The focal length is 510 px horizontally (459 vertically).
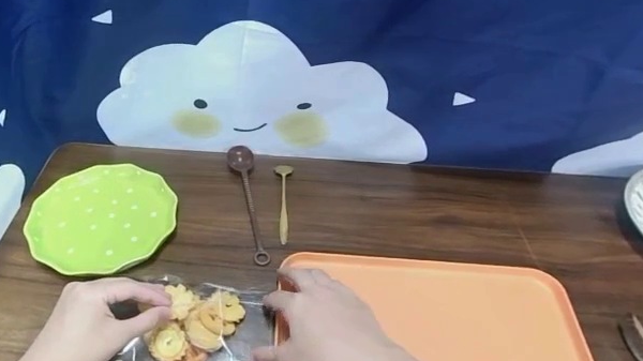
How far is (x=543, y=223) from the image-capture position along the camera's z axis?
2.360 ft

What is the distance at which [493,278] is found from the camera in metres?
0.61

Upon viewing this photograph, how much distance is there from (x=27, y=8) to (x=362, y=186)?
0.50m

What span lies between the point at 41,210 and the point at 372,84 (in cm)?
47.3

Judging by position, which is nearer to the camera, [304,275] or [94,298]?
[94,298]

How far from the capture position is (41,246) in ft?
1.98

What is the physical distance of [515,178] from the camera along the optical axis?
0.78 meters

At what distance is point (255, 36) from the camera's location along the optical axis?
1.920 feet

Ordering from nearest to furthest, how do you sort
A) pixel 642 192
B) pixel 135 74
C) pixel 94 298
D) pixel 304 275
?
1. pixel 94 298
2. pixel 304 275
3. pixel 135 74
4. pixel 642 192

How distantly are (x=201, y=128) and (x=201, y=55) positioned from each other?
136mm

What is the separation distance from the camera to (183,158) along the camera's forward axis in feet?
2.50

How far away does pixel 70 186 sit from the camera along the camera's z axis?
2.216 ft

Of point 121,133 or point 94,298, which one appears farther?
point 121,133

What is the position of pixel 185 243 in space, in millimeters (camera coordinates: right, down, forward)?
(-171, 89, 635)

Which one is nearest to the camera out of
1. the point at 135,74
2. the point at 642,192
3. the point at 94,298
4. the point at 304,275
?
the point at 94,298

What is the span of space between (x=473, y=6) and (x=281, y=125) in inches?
11.12

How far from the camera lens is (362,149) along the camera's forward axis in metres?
0.74

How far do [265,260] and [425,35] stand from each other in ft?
1.12

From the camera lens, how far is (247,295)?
0.59 metres

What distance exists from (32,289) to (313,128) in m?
0.43

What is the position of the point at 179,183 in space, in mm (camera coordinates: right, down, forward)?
(-201, 6, 709)

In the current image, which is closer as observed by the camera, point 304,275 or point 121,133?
point 304,275

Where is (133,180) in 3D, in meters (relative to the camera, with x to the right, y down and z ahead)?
(-0.269, 0.001, 0.704)
